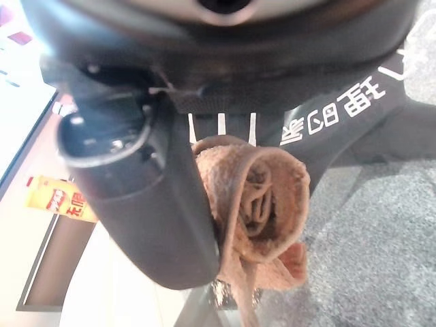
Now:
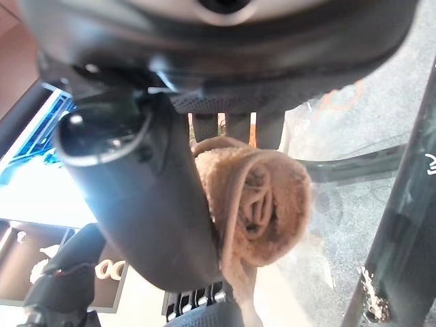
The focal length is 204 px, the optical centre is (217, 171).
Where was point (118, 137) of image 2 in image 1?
moved
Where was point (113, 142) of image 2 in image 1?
moved
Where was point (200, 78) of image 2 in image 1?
on the gripper
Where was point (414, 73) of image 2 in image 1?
hidden
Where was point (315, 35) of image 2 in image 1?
on the gripper
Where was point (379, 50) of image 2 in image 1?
on the gripper
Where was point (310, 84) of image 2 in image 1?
on the gripper
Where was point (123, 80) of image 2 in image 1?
on the gripper
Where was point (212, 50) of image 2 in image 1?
on the gripper
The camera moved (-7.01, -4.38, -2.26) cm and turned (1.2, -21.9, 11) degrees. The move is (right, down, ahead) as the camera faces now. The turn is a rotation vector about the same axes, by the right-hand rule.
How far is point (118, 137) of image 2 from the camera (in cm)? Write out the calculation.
Match in image 1: it moved, so can't triangulate
Depth: about 5.2 cm
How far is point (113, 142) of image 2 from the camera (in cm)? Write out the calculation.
Match in image 1: it moved, so can't triangulate
Depth: about 5.2 cm
